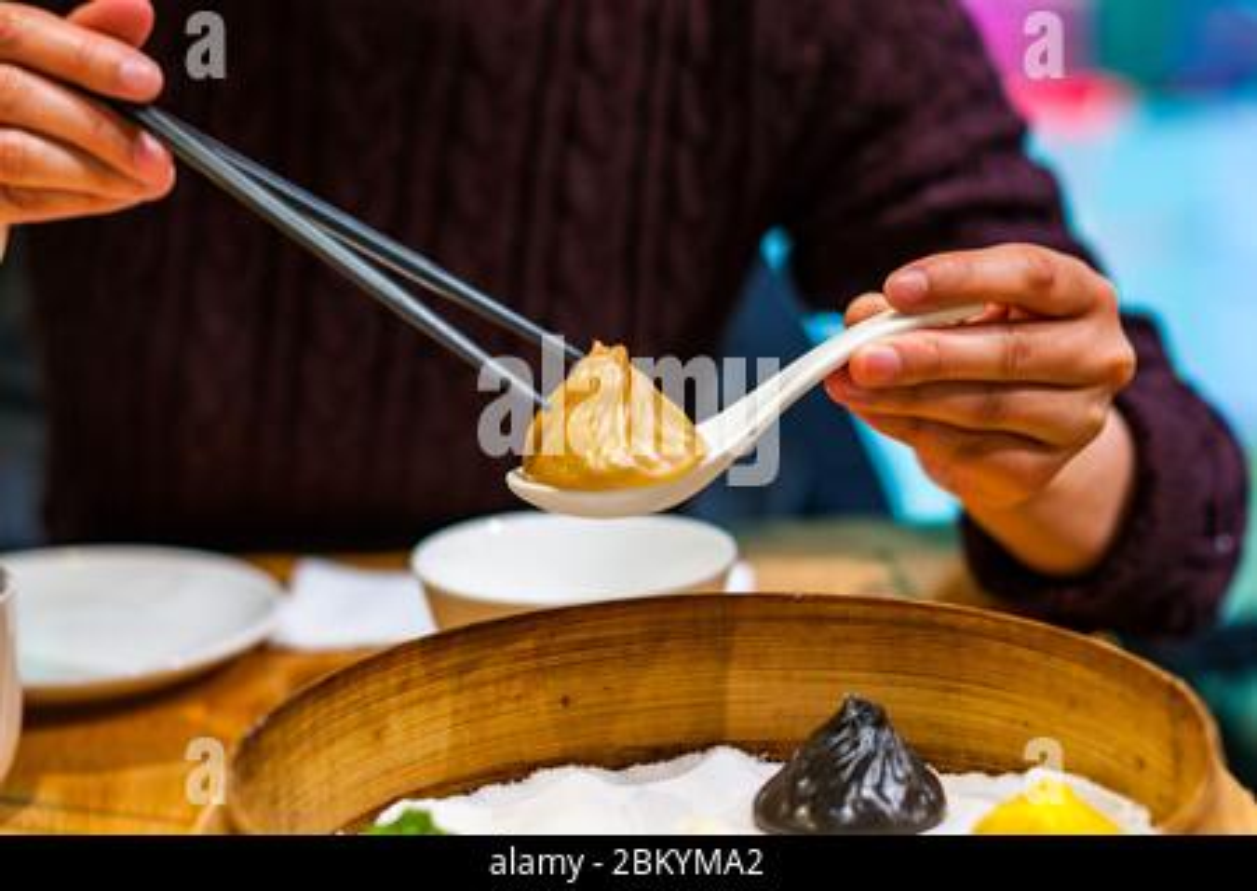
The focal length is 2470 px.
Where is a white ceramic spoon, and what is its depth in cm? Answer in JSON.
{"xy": [736, 425], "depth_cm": 65.2}
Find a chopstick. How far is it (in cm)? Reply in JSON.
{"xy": [325, 244], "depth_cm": 68.9}
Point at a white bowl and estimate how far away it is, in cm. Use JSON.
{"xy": [565, 562], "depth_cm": 89.2}
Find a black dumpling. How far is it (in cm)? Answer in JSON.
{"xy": [853, 780], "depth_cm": 59.2}
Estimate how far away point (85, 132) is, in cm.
74.5
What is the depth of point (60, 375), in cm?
110.3
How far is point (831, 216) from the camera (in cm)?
103.5
